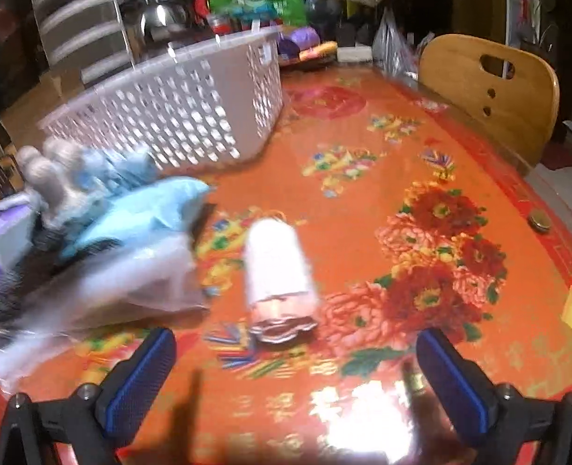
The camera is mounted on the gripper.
The distance between the camera and point x=473, y=180 comes out to 21.5 centimetres.
The real-world distance between the light blue cloth at x=146, y=214 and the white roll at x=279, y=270 is approximately 8.8 centimetres.
Along the camera's viewing axis, the grey plush toy at x=61, y=177 is 13.8 centimetres out.
